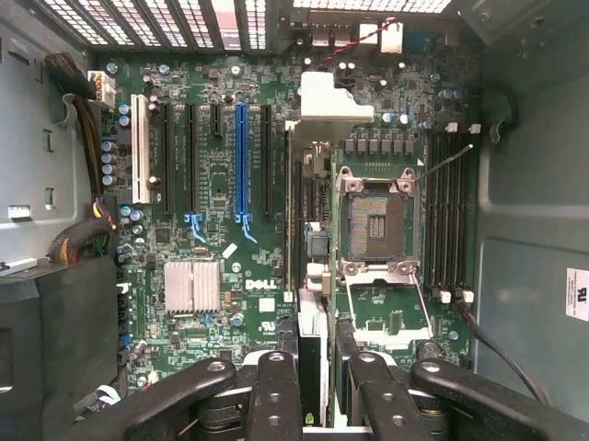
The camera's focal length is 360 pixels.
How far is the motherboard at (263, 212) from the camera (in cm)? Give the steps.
Actual size ≈ 30.6 cm
Opposite edges: (119, 222), (475, 199)
Size in the image = √((475 − 119)² + (222 − 199)²) = 357 px
Distance from the camera = focal length × actual size ÷ size in the image = 360 × 30.6 ÷ 357 = 30.9 cm
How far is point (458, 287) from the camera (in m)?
0.315
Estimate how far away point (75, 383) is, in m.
0.221
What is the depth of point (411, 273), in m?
0.315
